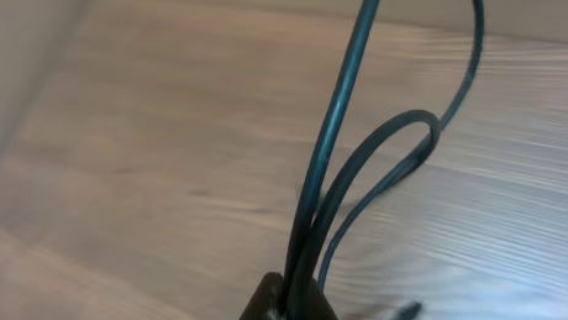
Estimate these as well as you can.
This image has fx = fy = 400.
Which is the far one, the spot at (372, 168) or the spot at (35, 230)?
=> The spot at (35, 230), it's more distant.
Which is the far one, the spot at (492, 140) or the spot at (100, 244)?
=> The spot at (100, 244), it's more distant.
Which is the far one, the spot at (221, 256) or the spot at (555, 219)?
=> The spot at (221, 256), it's more distant.
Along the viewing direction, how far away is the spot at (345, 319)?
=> Somewhere near 368 millimeters.
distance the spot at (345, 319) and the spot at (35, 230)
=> Around 386 millimeters.
